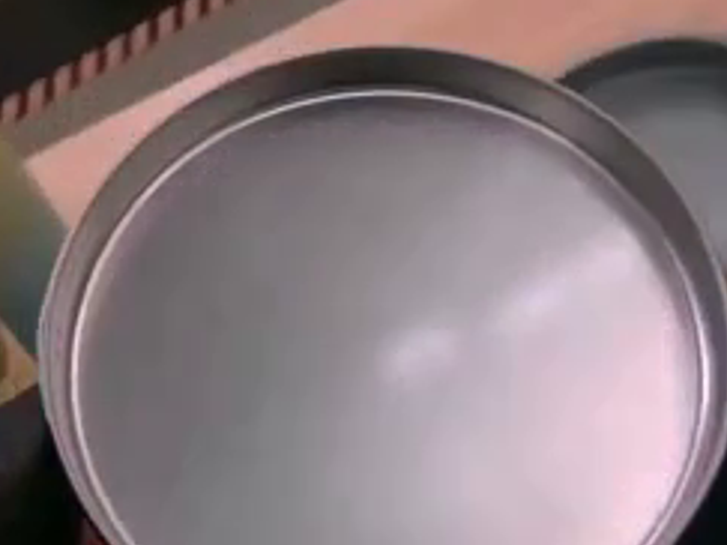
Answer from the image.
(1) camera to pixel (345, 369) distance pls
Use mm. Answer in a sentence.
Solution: In this image, the depth of pixel (345, 369) is roughly 95 millimeters.
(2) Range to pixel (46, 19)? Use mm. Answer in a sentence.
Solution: The depth of pixel (46, 19) is 2270 millimeters.
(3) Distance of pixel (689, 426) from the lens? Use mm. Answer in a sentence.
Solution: The estimated depth of pixel (689, 426) from the camera is 91 millimeters.
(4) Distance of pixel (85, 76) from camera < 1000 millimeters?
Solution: Nope.
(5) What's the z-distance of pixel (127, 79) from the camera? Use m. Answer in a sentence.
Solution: Pixel (127, 79) has a depth from the camera of 2.068 meters.
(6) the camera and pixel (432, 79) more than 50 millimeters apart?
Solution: Yep.
